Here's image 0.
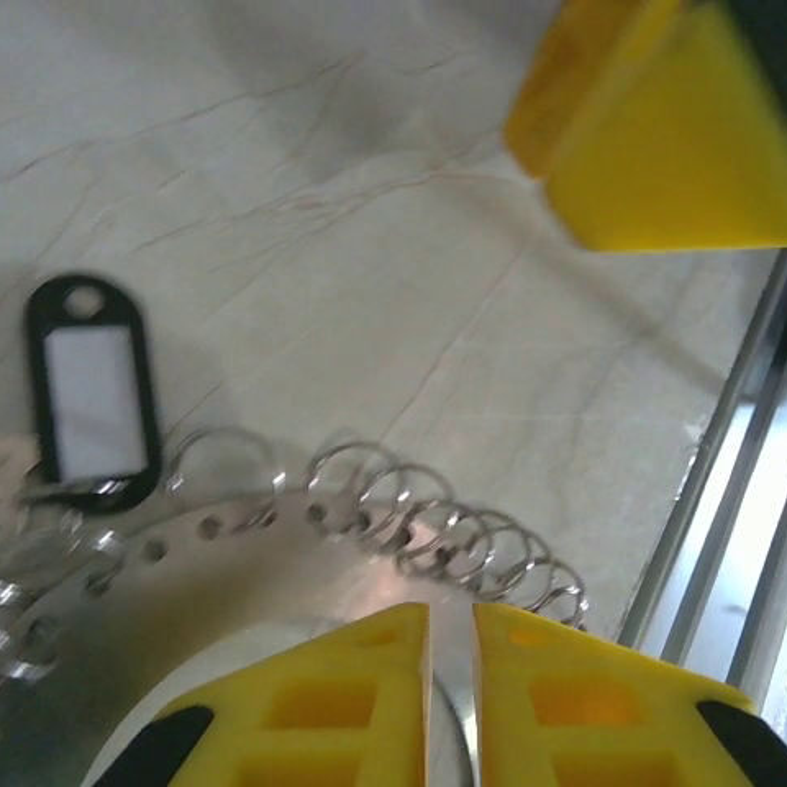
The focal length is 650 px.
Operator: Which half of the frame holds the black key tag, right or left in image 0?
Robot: left
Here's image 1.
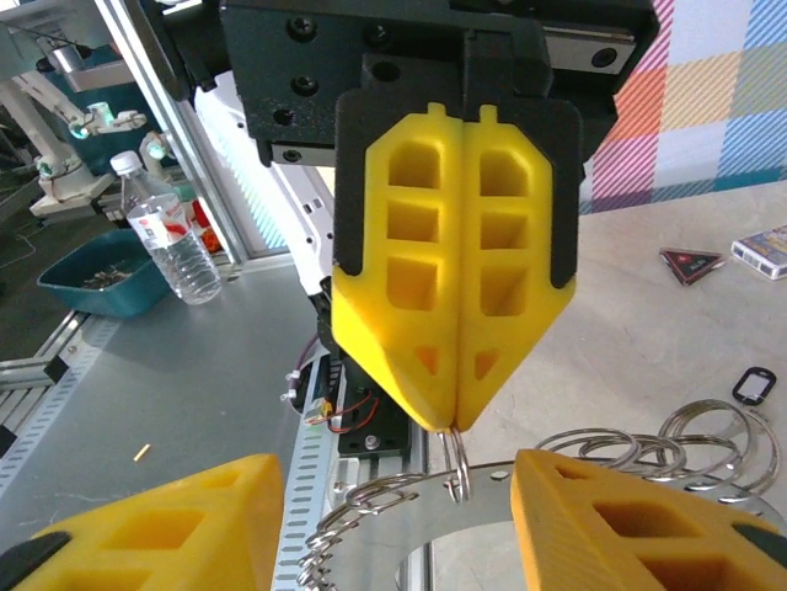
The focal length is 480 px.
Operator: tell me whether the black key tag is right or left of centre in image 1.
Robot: right
